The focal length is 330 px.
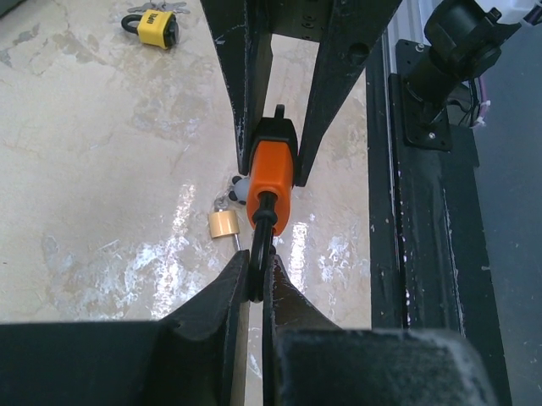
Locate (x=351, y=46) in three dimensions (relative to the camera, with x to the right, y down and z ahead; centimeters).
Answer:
(2.7, -5.8, 12.1)

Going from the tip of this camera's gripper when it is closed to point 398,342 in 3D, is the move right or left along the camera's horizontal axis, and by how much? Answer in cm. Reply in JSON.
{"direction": "right", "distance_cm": 2.0}

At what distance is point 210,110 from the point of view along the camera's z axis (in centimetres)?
40.8

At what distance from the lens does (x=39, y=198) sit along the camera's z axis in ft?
1.07

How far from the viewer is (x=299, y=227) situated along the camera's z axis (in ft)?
1.22

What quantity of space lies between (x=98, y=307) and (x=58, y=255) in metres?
0.06

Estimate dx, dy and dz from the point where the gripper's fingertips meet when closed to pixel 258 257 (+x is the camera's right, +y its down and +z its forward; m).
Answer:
(0.001, -0.004, -0.021)

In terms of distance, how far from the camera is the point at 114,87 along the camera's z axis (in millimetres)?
393

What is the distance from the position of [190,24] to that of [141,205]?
0.28 meters

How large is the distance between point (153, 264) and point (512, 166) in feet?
1.62

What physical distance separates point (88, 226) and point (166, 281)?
9.6 cm

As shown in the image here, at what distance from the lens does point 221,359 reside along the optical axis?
65mm

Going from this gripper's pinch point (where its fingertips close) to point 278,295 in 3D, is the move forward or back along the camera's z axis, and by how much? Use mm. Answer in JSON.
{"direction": "back", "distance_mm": 54}

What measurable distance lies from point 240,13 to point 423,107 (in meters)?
0.42

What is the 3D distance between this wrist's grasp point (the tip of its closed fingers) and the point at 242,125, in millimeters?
63

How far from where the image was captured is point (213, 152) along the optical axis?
387mm

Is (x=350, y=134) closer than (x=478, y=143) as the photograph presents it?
Yes

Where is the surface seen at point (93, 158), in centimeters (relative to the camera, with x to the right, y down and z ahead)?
(-19.7, -5.1, 35.4)

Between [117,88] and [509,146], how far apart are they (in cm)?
54.2

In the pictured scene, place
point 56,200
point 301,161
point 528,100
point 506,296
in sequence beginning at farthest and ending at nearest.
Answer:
point 528,100
point 506,296
point 56,200
point 301,161

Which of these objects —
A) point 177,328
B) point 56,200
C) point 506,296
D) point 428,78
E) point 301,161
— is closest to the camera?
point 177,328

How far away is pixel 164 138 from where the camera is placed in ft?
1.25

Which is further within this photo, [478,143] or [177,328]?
[478,143]

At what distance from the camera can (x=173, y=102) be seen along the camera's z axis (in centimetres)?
40.1

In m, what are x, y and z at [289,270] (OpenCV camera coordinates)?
(0.014, 0.068, 0.351)

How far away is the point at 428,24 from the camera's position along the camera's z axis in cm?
39.8
